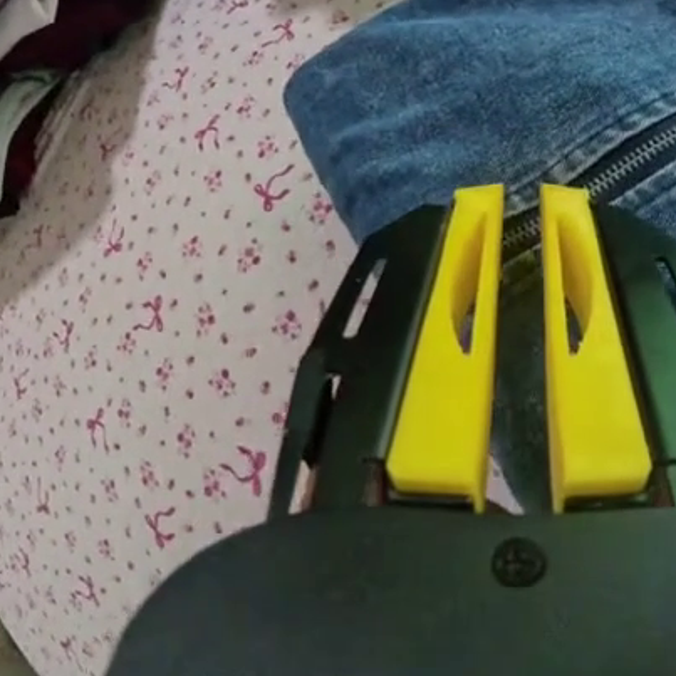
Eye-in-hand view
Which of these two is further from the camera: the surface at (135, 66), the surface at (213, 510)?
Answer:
the surface at (135, 66)
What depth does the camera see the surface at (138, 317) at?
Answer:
14.3 in
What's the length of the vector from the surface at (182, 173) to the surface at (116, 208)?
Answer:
3.2 in
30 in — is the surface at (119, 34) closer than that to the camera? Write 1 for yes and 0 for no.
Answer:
1
